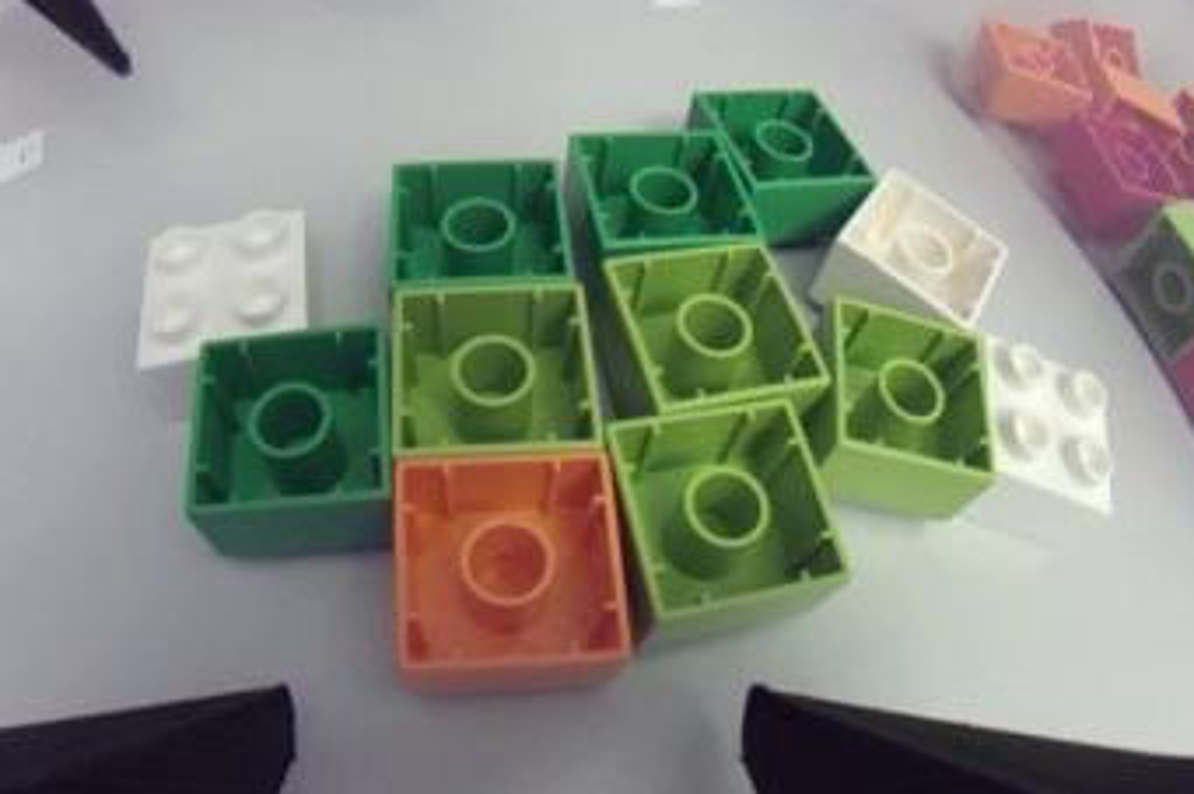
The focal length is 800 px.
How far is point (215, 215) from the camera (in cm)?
16.4
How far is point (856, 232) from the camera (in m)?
0.141
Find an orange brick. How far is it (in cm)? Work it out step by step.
Position in the image: (502, 568)
Edge pixels: (505, 452), (516, 686)
Span in pixels = sqrt((516 - 505)**2 + (686 - 452)**2) = 234 px
Actual span ~ 3.4 cm
Distance from the camera = focal length * actual span / span in pixels = 800 * 3.4 / 234 = 11.6 cm
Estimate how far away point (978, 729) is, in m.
0.070
